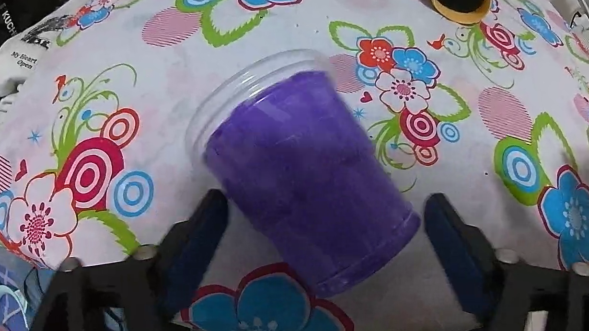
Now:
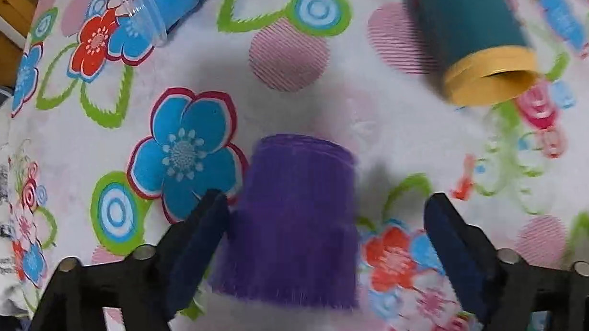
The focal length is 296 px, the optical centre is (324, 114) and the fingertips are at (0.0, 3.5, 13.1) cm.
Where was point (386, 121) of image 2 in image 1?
[392, 4]
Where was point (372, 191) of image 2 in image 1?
[373, 21]
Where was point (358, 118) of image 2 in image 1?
out of view
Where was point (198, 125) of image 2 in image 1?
out of view
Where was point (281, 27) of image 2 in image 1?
out of view
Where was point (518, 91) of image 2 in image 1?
[481, 16]
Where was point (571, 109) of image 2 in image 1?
[533, 55]
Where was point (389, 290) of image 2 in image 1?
[371, 66]
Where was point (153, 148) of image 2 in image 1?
out of view
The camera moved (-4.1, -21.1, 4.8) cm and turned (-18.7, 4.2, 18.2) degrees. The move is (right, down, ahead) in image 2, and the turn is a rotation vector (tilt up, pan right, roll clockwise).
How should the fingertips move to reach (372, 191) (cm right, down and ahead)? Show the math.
Same point in image 1: (373, 21)
Lens distortion: small
Corrected for the turn = (373, 21) rotated by (18.7, -4.2, -18.2) degrees = (304, -109)
Disparity in y = -109 − 191 = -300 px
Pixels from centre = -109 − 114 = -223 px
Depth = (focal length × move down − pixels from centre × move ahead) / disparity = (296 × (-21.1) − (-223) × 4.8) / (-300) = (-6245.6 − (-1070.4)) / (-300) = -5175.2 / (-300) = 17.3 cm
Right of the camera ≈ 2.9 cm
Down from the camera ≈ 4.7 cm
Offset = (right, down, depth) − fingertips = (2.9, 4.7, 17.3) − (0.0, 3.5, 13.1) = (2.9, 1.2, 4.2) cm
Would closing now pinch that exact spot? no
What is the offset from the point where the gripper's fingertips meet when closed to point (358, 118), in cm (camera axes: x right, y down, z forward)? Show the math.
Same point in image 1: out of view, so can't triangulate
Estimated depth ≈ 18.1 cm
Right of the camera = (x − centre x) × depth / focal length = (358 − 324) × 18.1 / 296 = 2.1 cm
Down from the camera = (y − centre y) × depth / focal length = (118 − 114) × 18.1 / 296 = 0.2 cm
Offset = (right, down, depth) − fingertips = (2.1, 0.2, 18.1) − (0.0, 3.5, 13.1) = (2.1, -3.3, 5.0) cm
Would closing now pinch that exact spot? no
